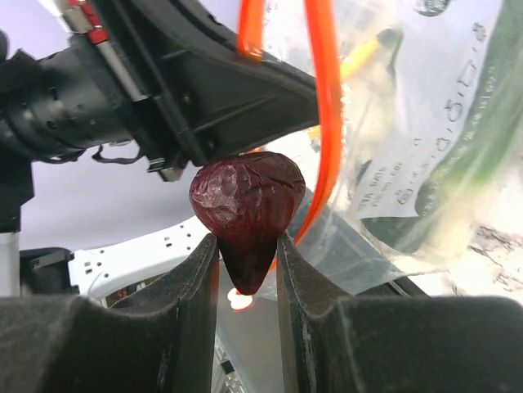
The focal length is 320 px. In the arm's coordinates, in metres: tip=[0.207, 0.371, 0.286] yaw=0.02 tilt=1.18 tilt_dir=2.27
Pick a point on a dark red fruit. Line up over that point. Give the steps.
Dark red fruit: pixel (247, 197)
Where the gripper would land: (495, 205)
Gap right in the picture ≈ 0.015 m (measured in the arm's xy plane; from this camera angle, the point appears left of the landing spot)
Gap up in the picture ≈ 0.022 m
Picture right, in the arm's axes = (cos(yaw), sin(yaw)) = (cos(0.02), sin(0.02)) = (1.000, 0.020)
Picture up, in the arm's axes = (-sin(yaw), cos(yaw)) = (-0.020, 1.000)
Move = gap right × picture right + gap up × picture up = 0.015 × (1.000, 0.020) + 0.022 × (-0.020, 1.000) = (0.015, 0.022) m
Goal = tip + move = (0.207, 0.371) + (0.015, 0.022) = (0.222, 0.393) m
Distance to move = √(0.015² + 0.022²) = 0.027 m
Lined up before the move (within 0.02 m)? 0.027 ≥ 0.02, so no
